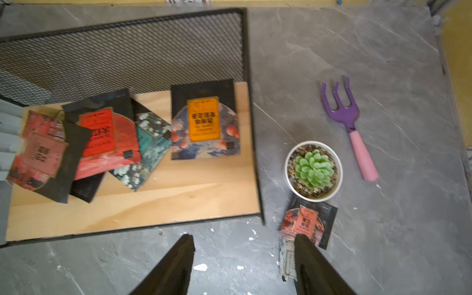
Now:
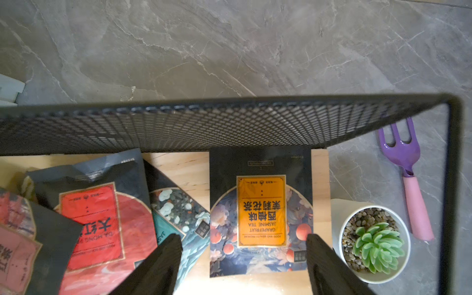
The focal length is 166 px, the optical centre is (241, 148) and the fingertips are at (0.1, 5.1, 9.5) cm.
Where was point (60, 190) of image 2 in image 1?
[80, 113]
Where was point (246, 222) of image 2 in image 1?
[193, 125]
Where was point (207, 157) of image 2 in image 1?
[169, 93]
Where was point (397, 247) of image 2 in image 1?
[326, 166]
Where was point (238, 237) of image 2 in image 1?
[189, 136]
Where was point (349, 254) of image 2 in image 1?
[297, 183]
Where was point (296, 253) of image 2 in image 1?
[228, 144]
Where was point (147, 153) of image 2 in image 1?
[132, 94]
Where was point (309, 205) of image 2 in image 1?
[235, 113]
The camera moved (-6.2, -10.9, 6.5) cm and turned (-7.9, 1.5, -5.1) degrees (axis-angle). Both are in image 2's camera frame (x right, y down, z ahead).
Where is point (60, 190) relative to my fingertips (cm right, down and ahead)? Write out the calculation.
Match in image 1: (80, 113)
Lens distortion: small
Without the rotation = (80, 113) rotated by (7.9, -1.5, 5.1) degrees = (69, 71)
Shift in y = 71 - 190 = -119 px
Pixels from centre = 71 - 148 = -77 px
Depth = (focal length * move down - pixels from centre * move ahead) / shift = (166 * (-10.9) - (-77) * 6.5) / (-119) = (-1809.4 - (-500.5)) / (-119) = -1308.9 / (-119) = 11.0 cm
Right of the camera ≈ -12.1 cm
Down from the camera ≈ 2.6 cm
From the fingertips = (right, down, depth) - fingertips = (-12.1, 2.6, 11.0) - (0.1, 5.1, 9.5) = (-12.2, -2.5, 1.5) cm
Between the fingers? no
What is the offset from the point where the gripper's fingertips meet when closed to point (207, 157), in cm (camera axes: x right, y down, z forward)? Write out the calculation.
Match in image 1: (169, 93)
Lens distortion: small, but non-square pixels can throw off triangulation
Depth ≈ 13.3 cm
Right of the camera = (x - centre x) * depth / focal length = (207 - 241) * 13.3 / 166 = -2.7 cm
Down from the camera = (y - centre y) * depth / focal length = (157 - 148) * 13.3 / 166 = 0.7 cm
From the fingertips = (right, down, depth) - fingertips = (-2.7, 0.7, 13.3) - (0.1, 5.1, 9.5) = (-2.8, -4.4, 3.8) cm
Between the fingers? no
